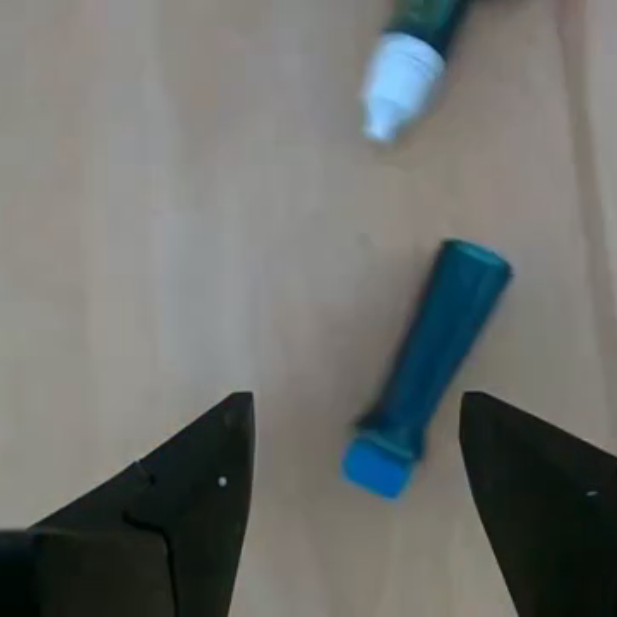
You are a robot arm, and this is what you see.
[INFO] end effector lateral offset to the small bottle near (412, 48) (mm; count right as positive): 18
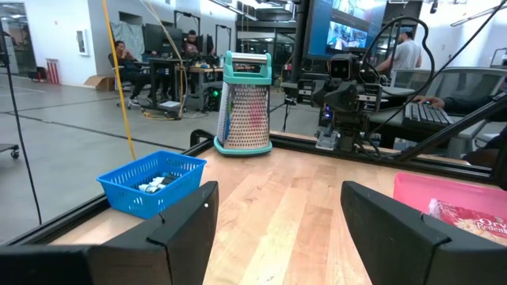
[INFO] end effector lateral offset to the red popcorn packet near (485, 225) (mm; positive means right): 321
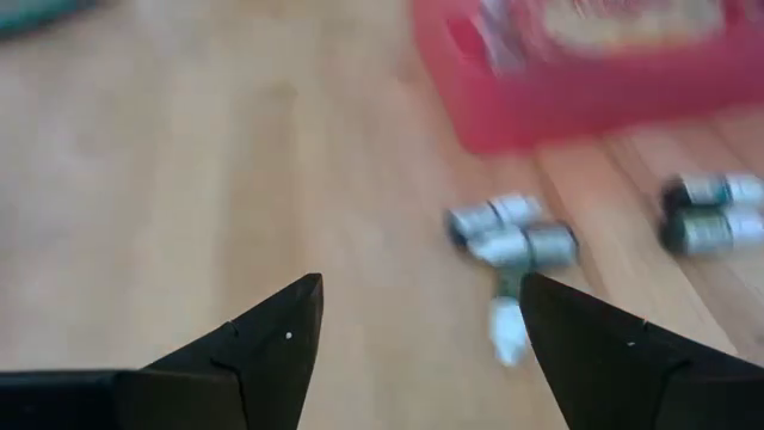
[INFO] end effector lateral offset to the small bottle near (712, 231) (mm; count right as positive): 150
